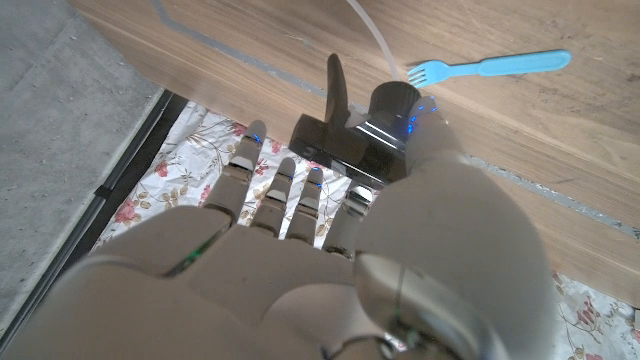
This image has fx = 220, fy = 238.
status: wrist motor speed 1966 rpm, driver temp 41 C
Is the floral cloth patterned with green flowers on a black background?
No, reddish flowers on white.
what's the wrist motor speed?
1966 rpm
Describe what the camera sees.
A robotic hand reaches toward a dark plastic spray or pump head over a wooden surface and floral fabric, with a plastic utensil nearby.
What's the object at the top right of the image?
It's a light blue plastic fork.
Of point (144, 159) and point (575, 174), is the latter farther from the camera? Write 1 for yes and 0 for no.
0
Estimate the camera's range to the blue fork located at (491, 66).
17.5cm
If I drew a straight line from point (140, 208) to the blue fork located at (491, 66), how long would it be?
66.0cm
